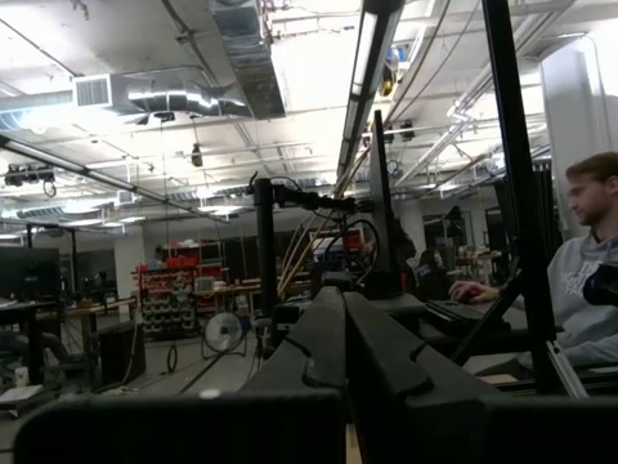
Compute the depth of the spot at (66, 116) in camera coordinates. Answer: About 328 cm
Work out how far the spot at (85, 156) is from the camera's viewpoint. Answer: About 447 cm
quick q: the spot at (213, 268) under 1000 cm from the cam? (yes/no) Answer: Yes
